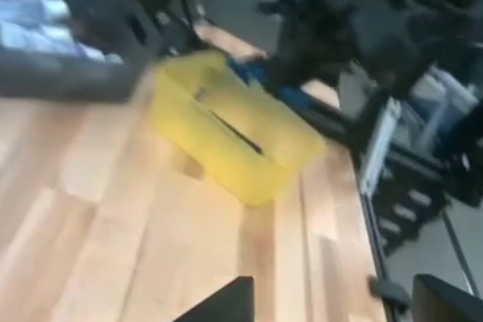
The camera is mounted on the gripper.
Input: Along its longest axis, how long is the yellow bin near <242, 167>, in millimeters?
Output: 188
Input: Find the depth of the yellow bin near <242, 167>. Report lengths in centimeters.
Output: 46.4
